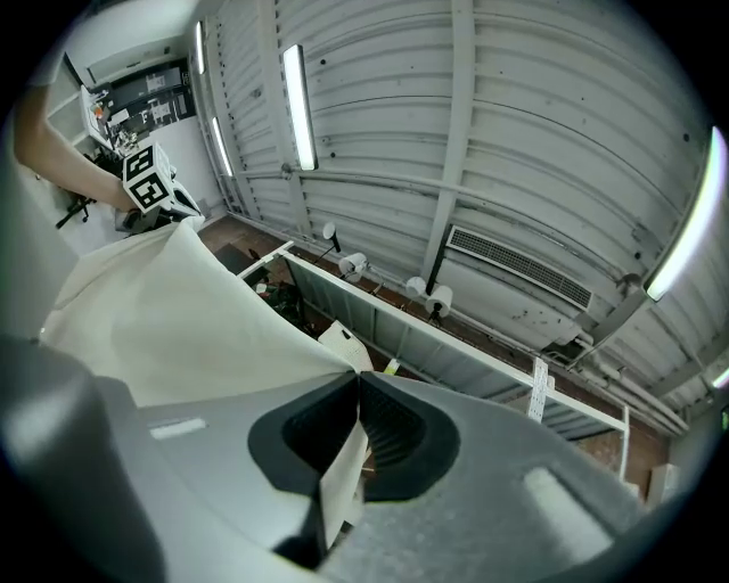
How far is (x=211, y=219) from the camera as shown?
3.650 m

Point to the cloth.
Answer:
(182, 320)

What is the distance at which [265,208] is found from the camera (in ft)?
10.403

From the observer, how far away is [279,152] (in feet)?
5.526

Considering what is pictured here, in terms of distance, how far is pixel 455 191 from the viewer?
1.013m

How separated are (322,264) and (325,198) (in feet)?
2.877

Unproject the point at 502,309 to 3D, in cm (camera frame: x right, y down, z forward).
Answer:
(117.3, 17.7, 118.1)

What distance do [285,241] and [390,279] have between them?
1.936 m

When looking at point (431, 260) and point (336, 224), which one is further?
point (336, 224)

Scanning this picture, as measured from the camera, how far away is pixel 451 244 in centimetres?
119.5

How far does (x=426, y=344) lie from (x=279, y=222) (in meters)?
3.450

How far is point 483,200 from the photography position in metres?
1.083

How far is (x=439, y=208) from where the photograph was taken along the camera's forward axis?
117.6 cm

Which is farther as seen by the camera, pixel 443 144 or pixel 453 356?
pixel 443 144

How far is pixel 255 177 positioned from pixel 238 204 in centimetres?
128.8

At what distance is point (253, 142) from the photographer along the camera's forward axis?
2.091m

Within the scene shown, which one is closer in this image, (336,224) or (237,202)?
(336,224)

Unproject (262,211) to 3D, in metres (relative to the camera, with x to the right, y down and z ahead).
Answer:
(-2.187, -1.706, 3.343)
